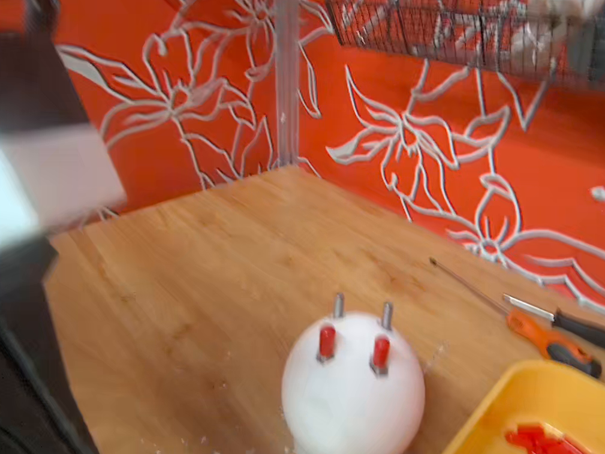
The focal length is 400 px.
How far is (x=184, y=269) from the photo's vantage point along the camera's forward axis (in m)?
0.59

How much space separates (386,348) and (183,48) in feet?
2.19

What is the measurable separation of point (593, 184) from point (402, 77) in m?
0.34

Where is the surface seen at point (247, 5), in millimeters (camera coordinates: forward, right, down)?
(813, -102, -397)

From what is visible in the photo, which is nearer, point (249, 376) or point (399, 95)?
point (249, 376)

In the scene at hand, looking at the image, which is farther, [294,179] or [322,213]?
[294,179]

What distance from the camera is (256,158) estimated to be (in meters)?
0.94

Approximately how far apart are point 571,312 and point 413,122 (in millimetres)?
375

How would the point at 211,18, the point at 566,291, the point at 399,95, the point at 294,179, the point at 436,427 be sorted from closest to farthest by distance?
the point at 436,427 < the point at 566,291 < the point at 399,95 < the point at 211,18 < the point at 294,179

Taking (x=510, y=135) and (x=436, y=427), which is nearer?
(x=436, y=427)

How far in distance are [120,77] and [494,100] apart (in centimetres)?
60.3

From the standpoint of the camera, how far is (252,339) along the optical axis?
471mm

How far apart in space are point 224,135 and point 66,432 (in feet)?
2.51

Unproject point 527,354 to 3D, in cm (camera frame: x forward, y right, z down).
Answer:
(44.9, 26.8, 14.0)

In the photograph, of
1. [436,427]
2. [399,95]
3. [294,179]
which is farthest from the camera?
[294,179]

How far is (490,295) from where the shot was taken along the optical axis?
539 mm

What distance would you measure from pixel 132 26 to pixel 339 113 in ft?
1.27

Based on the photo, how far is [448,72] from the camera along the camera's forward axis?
630 millimetres

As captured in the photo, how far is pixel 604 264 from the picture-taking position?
0.52 meters

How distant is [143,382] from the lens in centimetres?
41.8

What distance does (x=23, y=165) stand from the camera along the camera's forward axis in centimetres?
11.3

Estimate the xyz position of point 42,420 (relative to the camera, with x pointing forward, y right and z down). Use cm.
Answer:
(14.8, -9.1, 6.4)

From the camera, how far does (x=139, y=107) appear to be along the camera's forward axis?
2.454ft
